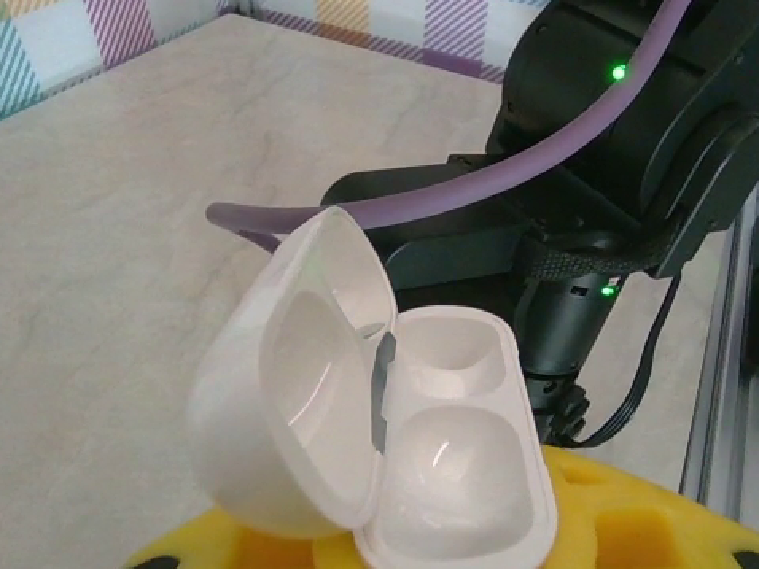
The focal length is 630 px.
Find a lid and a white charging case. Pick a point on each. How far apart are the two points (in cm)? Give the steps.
Lid: pixel (285, 434), depth: about 5.3 cm
White charging case: pixel (341, 414), depth: about 7.0 cm
Difference in the image plane: about 0.3 cm
Depth difference = 7.0 - 5.3 = 1.7 cm
Straight-line distance = sqrt(difference in the image plane^2 + depth difference^2) = sqrt(0.3^2 + 1.7^2) = 1.7 cm
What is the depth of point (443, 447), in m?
0.07
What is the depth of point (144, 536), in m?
0.33
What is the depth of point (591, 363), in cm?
44.7
